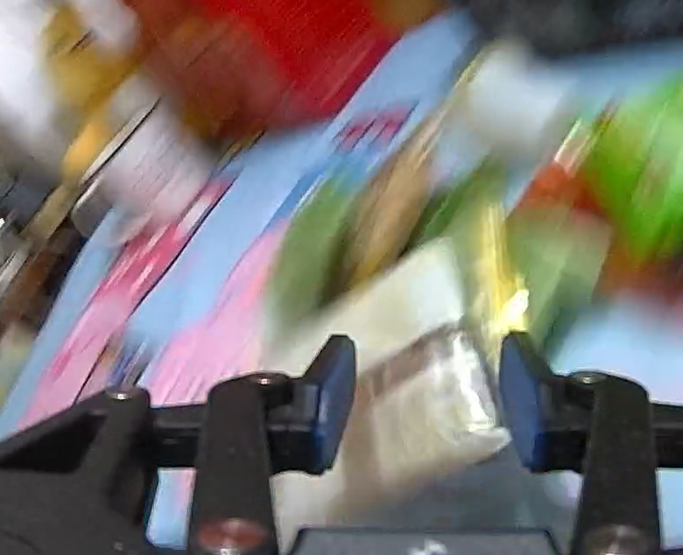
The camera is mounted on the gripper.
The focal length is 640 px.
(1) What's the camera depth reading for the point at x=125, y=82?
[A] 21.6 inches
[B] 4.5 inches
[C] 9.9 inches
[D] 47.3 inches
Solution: A
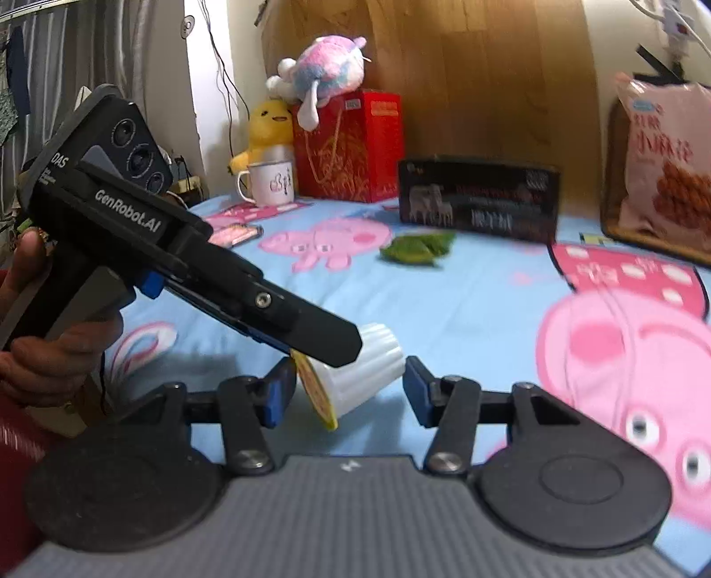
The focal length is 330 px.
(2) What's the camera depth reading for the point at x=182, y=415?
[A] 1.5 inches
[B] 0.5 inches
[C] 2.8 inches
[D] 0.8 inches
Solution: C
